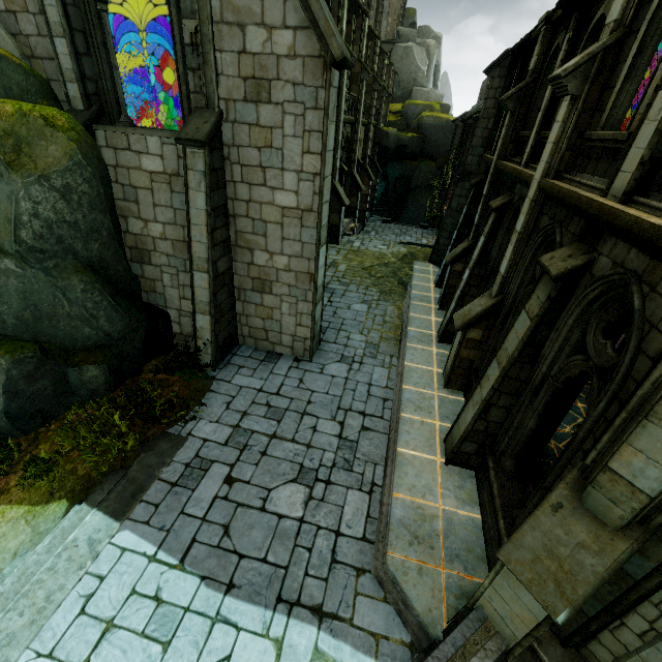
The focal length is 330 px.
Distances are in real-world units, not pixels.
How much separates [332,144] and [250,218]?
108 inches

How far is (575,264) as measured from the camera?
15.3 ft

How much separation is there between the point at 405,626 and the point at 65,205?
9.86 metres

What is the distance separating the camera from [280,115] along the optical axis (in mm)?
7320

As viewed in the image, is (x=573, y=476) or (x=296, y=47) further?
(x=296, y=47)

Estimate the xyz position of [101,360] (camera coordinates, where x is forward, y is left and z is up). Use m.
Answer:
(7.71, 5.34, -0.69)

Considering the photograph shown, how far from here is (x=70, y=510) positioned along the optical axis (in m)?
6.36

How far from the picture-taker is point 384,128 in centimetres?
3231

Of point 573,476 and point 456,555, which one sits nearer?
point 573,476

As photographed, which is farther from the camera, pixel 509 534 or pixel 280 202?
pixel 280 202

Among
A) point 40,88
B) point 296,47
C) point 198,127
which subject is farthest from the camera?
point 40,88

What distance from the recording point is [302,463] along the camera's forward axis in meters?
7.35

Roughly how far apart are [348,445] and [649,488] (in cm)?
560

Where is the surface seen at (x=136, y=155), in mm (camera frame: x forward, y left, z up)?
(8094, 4768, 4287)

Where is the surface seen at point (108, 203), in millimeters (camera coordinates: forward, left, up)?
(7379, 4969, 2848)

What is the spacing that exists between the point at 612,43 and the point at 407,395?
25.6 ft

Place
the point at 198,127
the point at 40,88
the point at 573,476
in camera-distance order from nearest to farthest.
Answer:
1. the point at 573,476
2. the point at 198,127
3. the point at 40,88

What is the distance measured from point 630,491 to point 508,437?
3048 mm

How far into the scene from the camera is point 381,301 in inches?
572

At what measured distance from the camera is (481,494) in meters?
6.65

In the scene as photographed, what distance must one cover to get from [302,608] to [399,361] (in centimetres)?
704

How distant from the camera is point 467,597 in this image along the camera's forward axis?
5230 mm

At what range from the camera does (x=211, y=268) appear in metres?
8.44
